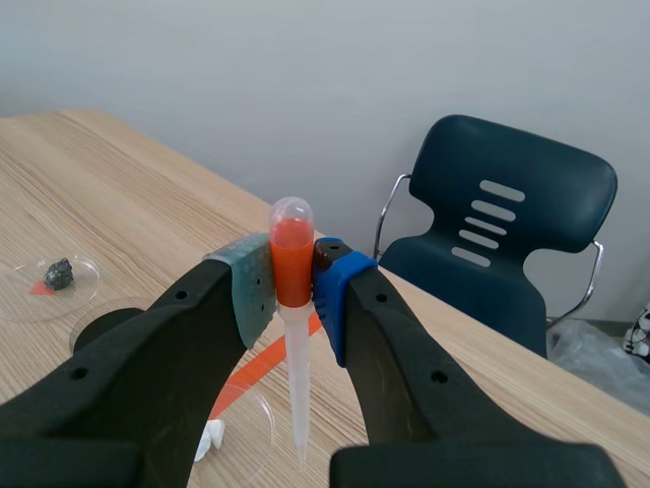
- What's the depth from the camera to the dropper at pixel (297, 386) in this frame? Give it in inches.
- 5.1 in.
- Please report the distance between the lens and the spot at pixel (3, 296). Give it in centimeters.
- Looks like 37.2 cm.
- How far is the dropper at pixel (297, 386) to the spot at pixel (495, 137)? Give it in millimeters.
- Roughly 955 mm in a straight line.
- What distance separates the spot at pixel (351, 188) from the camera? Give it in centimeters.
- Maybe 115.6 cm.
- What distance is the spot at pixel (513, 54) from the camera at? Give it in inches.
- The depth is 36.8 in.
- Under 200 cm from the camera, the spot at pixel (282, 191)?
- Yes.
